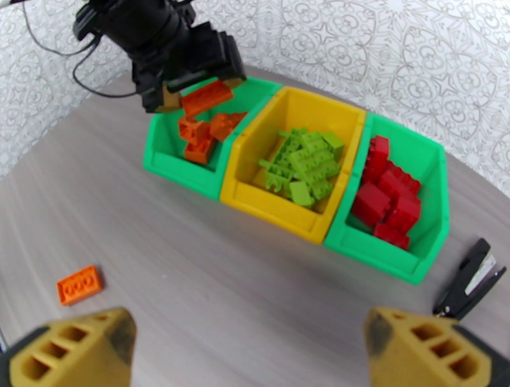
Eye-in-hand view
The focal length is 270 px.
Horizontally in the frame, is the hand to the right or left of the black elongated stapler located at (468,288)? left
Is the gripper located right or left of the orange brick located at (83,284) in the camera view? right
